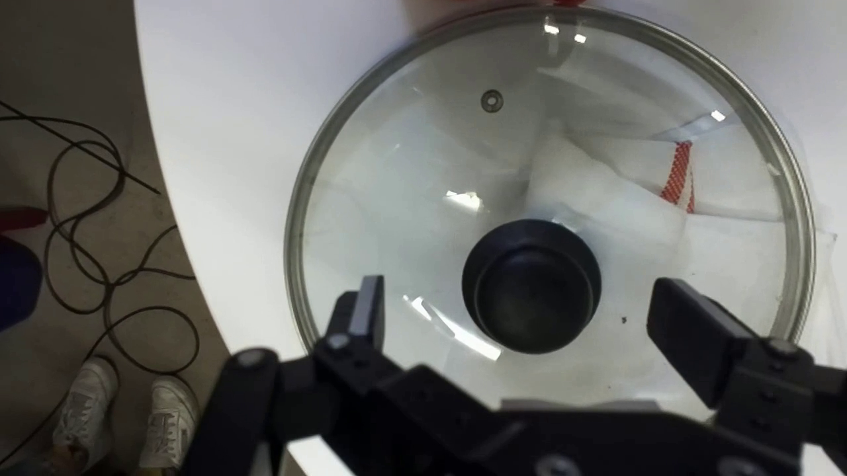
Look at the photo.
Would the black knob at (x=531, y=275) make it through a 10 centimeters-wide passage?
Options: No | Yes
Yes
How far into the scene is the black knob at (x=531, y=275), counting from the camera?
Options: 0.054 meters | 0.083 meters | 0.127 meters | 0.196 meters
0.196 meters
